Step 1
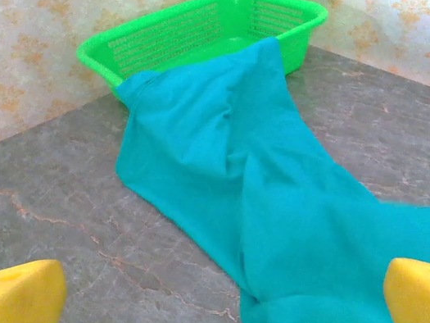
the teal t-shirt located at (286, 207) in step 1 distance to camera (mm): 305
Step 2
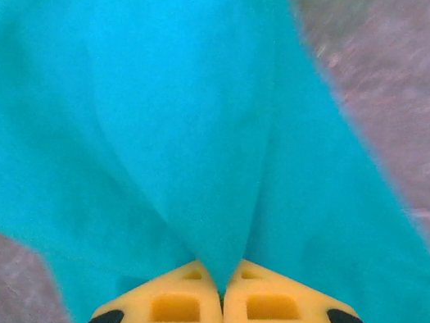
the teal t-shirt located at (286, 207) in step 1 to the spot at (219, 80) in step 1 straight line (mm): 174
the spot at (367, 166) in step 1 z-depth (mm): 383
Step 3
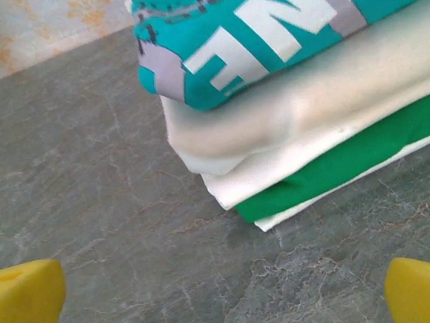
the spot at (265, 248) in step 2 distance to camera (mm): 165
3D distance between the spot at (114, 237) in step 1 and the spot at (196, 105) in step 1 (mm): 174
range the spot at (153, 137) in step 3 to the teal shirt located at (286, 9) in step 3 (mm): 174
